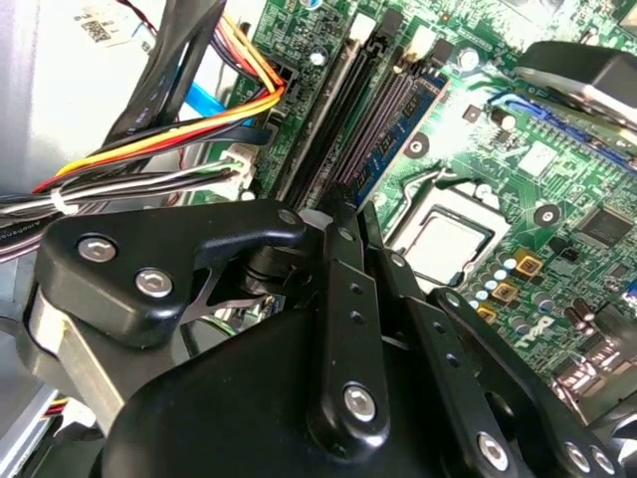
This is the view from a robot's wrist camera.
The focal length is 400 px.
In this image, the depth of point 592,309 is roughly 21cm.
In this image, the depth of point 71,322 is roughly 7cm.
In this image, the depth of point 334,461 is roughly 6cm.
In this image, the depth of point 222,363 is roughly 7cm.
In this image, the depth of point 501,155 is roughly 17cm.
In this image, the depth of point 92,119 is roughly 19cm.
